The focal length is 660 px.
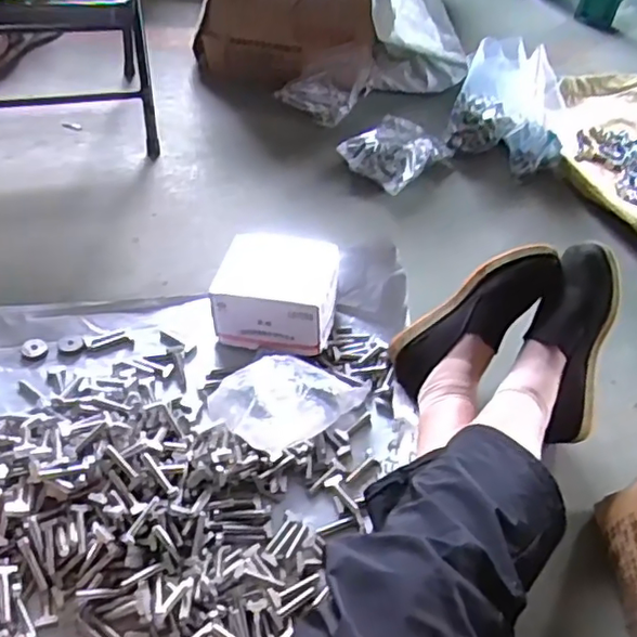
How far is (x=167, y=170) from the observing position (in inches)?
45.93

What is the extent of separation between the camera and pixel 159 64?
141.3 centimetres

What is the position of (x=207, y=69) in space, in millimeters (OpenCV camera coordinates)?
(-235, -526, 1398)

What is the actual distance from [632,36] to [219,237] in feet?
4.521

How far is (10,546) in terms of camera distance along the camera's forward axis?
66.0 centimetres

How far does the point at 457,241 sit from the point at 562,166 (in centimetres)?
30.9

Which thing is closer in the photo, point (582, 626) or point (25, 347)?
point (582, 626)

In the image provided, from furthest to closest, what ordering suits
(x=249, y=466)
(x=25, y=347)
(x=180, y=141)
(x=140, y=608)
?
(x=180, y=141) > (x=25, y=347) > (x=249, y=466) > (x=140, y=608)

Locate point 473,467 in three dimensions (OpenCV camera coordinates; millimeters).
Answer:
(142, 136, 603)

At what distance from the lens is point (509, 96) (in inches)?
48.96

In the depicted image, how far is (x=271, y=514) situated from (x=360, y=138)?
2.371 feet

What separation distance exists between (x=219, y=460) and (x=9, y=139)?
2.500 feet

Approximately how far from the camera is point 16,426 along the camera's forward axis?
75.8 cm

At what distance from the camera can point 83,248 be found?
3.279 feet

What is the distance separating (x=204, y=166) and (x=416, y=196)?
0.385m

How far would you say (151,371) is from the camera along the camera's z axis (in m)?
0.847

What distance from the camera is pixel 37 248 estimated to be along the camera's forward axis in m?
0.985

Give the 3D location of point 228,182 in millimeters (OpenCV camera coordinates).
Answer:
(-160, -240, 1168)

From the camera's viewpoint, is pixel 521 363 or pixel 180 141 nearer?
pixel 521 363

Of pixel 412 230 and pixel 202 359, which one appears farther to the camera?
pixel 412 230

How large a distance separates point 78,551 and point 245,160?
77.8 cm

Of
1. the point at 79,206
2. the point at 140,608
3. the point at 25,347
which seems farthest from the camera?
the point at 79,206

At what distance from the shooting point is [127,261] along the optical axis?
99.0cm
